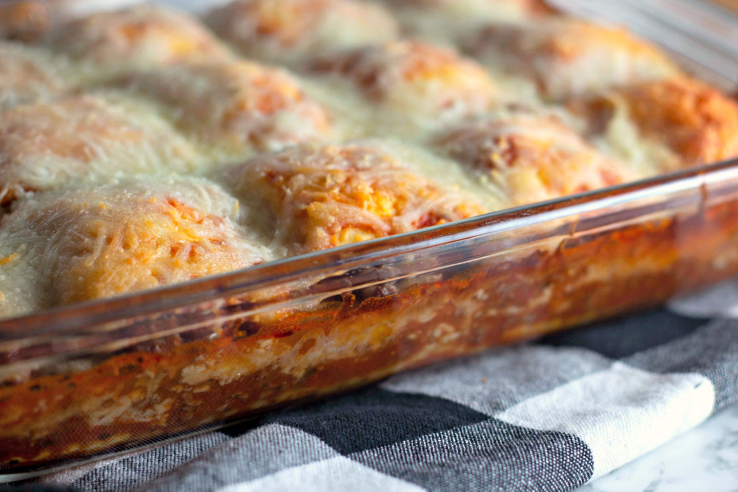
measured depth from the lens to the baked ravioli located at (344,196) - 9.5 inches
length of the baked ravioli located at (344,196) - 2.4 inches
